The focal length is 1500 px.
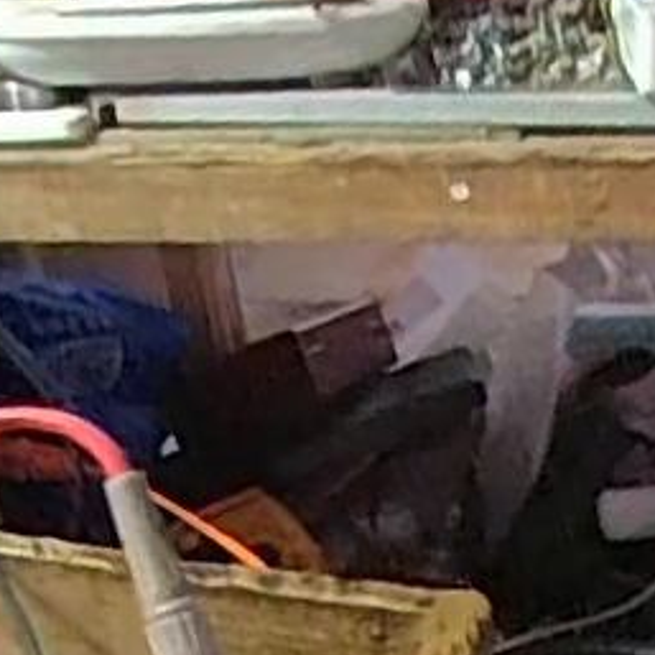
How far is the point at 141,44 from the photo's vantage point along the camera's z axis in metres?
0.540

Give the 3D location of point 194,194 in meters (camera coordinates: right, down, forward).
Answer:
(-0.046, -0.046, 0.539)

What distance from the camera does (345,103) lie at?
541 mm

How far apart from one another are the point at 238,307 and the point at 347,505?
0.141 m

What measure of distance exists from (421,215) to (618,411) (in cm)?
40.8

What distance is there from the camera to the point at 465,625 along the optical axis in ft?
1.440

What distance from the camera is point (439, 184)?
521 mm

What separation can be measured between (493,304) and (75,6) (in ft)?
1.732

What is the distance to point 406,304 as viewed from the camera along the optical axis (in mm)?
1016

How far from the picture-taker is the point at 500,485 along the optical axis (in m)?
0.887

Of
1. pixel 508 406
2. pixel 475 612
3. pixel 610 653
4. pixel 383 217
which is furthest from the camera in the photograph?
pixel 508 406

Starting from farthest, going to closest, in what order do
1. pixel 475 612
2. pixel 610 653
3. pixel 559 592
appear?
pixel 559 592, pixel 610 653, pixel 475 612

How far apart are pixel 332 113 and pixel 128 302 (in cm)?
39.7

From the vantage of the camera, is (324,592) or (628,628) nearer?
(324,592)

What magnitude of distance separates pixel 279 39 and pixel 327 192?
0.062 m

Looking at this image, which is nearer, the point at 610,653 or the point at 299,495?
the point at 610,653

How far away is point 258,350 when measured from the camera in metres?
0.950

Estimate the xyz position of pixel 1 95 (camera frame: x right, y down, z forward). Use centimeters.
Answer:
(-11.5, -8.2, 55.8)

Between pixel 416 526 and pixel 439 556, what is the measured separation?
0.049 m

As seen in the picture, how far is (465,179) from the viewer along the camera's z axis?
0.519 m

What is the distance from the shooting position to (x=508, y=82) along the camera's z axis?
21.72 inches

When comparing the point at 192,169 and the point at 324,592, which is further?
the point at 192,169

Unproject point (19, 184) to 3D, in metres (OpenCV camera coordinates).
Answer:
(-0.108, -0.049, 0.548)
